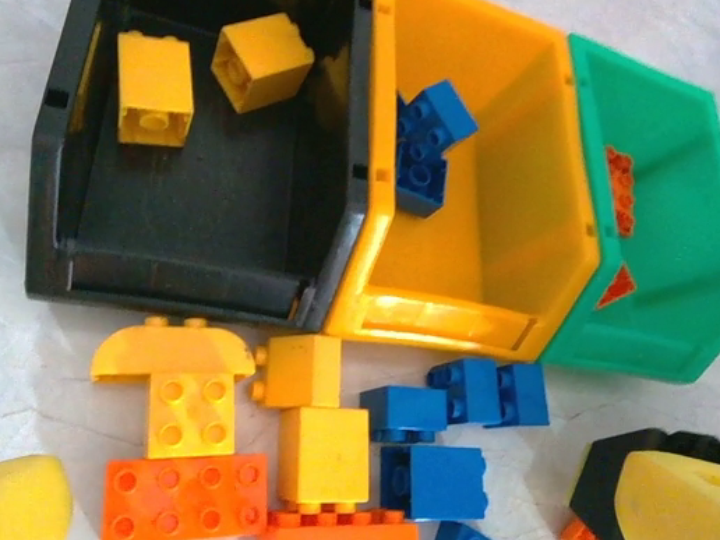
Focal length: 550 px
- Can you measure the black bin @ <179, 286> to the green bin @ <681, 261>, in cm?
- 30.3 centimetres
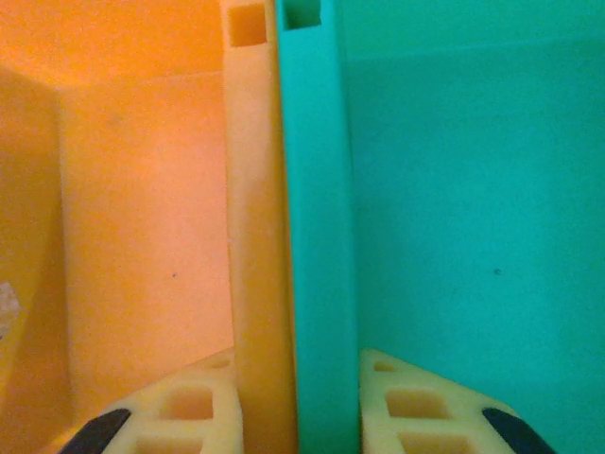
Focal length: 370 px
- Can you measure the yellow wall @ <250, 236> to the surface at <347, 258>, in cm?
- 1.7 centimetres
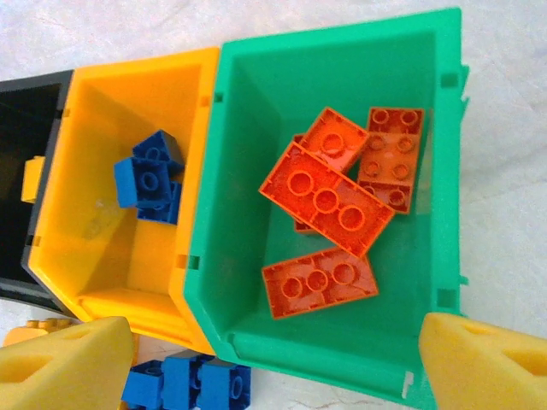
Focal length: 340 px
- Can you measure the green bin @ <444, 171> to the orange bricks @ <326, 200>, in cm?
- 5.8 centimetres
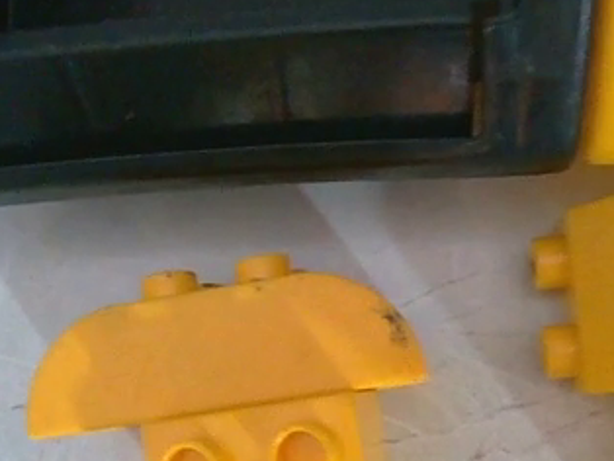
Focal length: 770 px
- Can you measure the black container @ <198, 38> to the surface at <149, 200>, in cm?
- 5.2 centimetres
